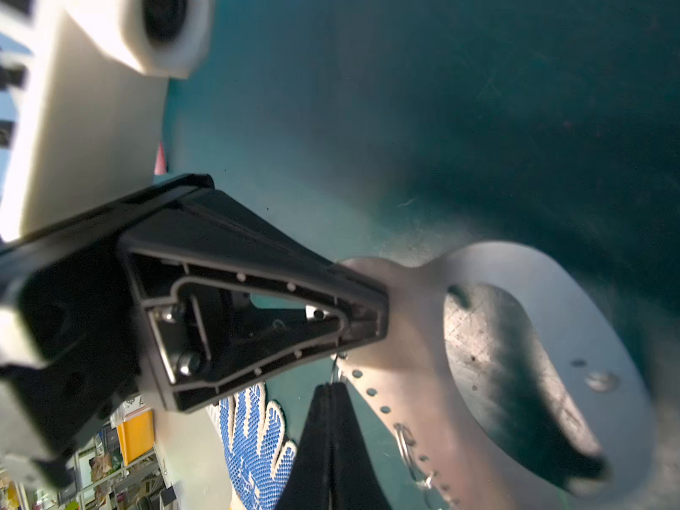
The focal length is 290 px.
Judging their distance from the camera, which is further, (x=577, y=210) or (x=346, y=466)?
(x=577, y=210)

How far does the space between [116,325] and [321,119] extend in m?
0.17

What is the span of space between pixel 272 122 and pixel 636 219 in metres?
0.24

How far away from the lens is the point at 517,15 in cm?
11.9

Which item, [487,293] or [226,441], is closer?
[487,293]

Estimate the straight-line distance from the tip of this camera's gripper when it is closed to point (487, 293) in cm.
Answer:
9.6

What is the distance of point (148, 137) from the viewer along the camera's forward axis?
0.10 m

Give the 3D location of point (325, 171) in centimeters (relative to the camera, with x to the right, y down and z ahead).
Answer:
(-1.1, -5.9, 20.9)

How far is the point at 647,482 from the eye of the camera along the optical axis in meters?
0.12

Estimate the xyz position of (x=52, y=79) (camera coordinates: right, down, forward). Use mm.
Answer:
(-70, -40, 63)

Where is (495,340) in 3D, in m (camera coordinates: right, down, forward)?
(0.076, 0.039, 0.148)

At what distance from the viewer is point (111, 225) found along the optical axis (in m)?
0.08

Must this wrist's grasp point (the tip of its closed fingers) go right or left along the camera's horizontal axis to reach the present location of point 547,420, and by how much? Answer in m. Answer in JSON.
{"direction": "right", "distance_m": 0.098}

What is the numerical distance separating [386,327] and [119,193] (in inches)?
3.93

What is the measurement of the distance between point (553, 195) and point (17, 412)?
0.18 metres

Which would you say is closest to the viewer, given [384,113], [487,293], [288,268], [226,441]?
[288,268]

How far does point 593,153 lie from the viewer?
0.11 meters

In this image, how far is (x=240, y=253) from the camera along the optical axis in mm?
84

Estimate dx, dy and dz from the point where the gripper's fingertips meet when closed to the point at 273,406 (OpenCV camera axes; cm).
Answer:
(-6.4, 10.1, 20.5)

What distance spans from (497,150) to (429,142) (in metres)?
0.04

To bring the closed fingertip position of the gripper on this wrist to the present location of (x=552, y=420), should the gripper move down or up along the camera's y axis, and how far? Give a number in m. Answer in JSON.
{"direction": "down", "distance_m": 0.025}

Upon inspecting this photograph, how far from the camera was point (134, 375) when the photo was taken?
0.314 feet

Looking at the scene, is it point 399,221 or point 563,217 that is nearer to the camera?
point 563,217

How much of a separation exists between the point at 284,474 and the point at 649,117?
362 millimetres

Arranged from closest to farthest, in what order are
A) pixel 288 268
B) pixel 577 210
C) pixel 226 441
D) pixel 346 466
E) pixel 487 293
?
1. pixel 346 466
2. pixel 288 268
3. pixel 577 210
4. pixel 487 293
5. pixel 226 441

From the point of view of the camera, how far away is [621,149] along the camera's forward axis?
0.11 meters

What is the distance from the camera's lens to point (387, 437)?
8.13 inches
